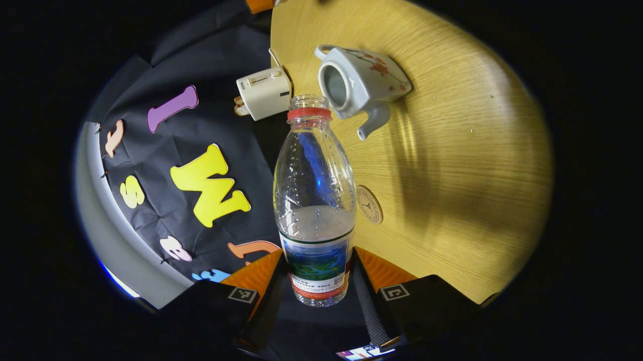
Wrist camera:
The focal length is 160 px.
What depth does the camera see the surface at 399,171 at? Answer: About 17.9 cm.
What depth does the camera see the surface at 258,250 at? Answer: About 67.6 cm.
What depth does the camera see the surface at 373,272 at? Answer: About 8.8 cm.
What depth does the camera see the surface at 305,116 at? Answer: About 8.8 cm.
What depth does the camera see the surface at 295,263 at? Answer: About 9.7 cm.
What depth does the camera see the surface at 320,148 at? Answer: About 9.0 cm.
